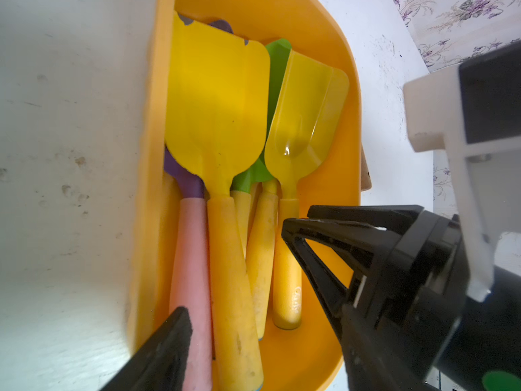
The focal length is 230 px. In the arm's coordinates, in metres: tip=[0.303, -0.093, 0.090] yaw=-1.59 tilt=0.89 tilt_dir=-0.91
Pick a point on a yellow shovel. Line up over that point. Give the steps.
Yellow shovel: pixel (316, 84)
Where the gripper would land: (208, 284)
Gap right in the picture ≈ 0.087 m
Gap up in the picture ≈ 0.136 m
Picture right, in the arm's axes = (cos(yaw), sin(yaw)) = (cos(-1.59), sin(-1.59)) = (-0.019, -1.000)
Picture up, in the arm's axes = (-sin(yaw), cos(yaw)) = (1.000, -0.019)
Move = gap right × picture right + gap up × picture up = 0.087 × (-0.019, -1.000) + 0.136 × (1.000, -0.019) = (0.134, -0.090) m
New position = tip + move = (0.303, -0.093) + (0.134, -0.090) = (0.437, -0.183) m
Distance to move = √(0.134² + (-0.090)²) = 0.161 m
Lined up before the move (within 0.02 m)? 0.161 ≥ 0.02, so no
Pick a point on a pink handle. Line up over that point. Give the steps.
Pink handle: pixel (190, 278)
Where the gripper would land: (208, 284)
Gap right in the picture ≈ -0.008 m
Gap up in the picture ≈ 0.004 m
Picture right, in the arm's axes = (cos(yaw), sin(yaw)) = (cos(-1.59), sin(-1.59)) = (-0.019, -1.000)
Picture up, in the arm's axes = (-sin(yaw), cos(yaw)) = (1.000, -0.019)
Move = gap right × picture right + gap up × picture up = -0.008 × (-0.019, -1.000) + 0.004 × (1.000, -0.019) = (0.004, 0.008) m
New position = tip + move = (0.303, -0.093) + (0.004, 0.008) = (0.307, -0.085) m
Distance to move = √(0.004² + 0.008²) = 0.009 m
Lined up before the move (within 0.02 m)? 0.009 < 0.02, so yes
